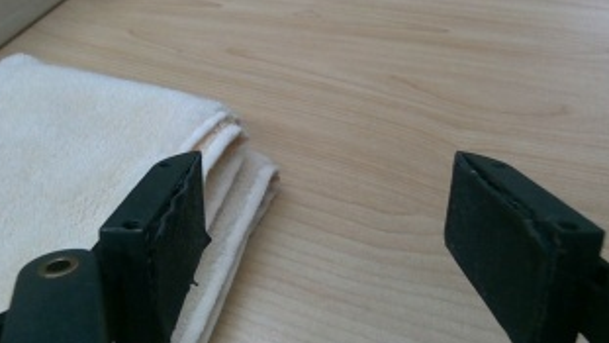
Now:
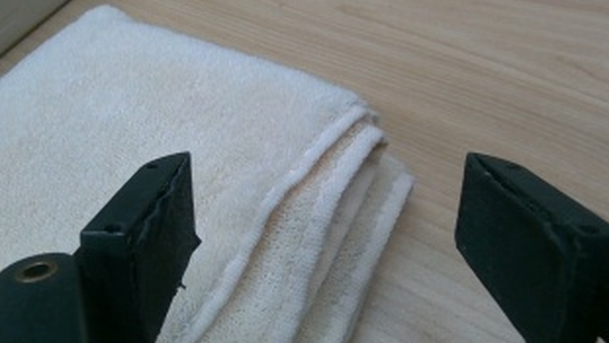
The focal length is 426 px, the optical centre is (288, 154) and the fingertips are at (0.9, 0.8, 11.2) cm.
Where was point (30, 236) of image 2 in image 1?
out of view
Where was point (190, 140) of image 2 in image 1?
[94, 148]
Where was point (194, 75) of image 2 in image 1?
[96, 99]
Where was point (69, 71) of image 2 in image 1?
out of view
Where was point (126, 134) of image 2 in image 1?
[39, 149]
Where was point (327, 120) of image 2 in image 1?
[198, 122]
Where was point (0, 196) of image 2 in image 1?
out of view
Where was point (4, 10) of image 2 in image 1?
out of view
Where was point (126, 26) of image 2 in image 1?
[38, 67]
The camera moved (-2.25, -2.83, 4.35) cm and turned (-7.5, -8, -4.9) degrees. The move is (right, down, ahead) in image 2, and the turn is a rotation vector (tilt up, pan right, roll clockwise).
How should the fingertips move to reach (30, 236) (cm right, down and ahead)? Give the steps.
In image 1: out of view, so can't triangulate
Depth by eye ~ 13.7 cm
Right of the camera = (x - centre x) * depth / focal length = (30 - 288) * 13.7 / 426 = -8.3 cm
Down from the camera = (y - centre y) * depth / focal length = (236 - 154) * 13.7 / 426 = 2.6 cm
From the fingertips = (right, down, depth) - fingertips = (-8.3, 2.6, 13.7) - (0.9, 0.8, 11.2) = (-9.2, 1.8, 2.5) cm
Between the fingers? no
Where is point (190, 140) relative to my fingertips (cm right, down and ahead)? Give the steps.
In image 1: (94, 148)
Lens distortion: small
With the camera's turn undone = (94, 148) rotated by (7.5, 8, 4.9) degrees = (163, 80)
Parallax in y = 80 - 140 = -60 px
Pixels from centre = 80 - 154 = -74 px
Depth = (focal length * move down - pixels from centre * move ahead) / parallax = (426 * (-2.83) - (-74) * 4.35) / (-60) = (-1205.58 - (-321.9)) / (-60) = -883.68 / (-60) = 14.7 cm
Right of the camera = (x - centre x) * depth / focal length = (190 - 288) * 14.7 / 426 = -3.4 cm
Down from the camera = (y - centre y) * depth / focal length = (140 - 154) * 14.7 / 426 = -0.5 cm
From the fingertips = (right, down, depth) - fingertips = (-3.4, -0.5, 14.7) - (0.9, 0.8, 11.2) = (-4.3, -1.3, 3.5) cm
Between the fingers? no
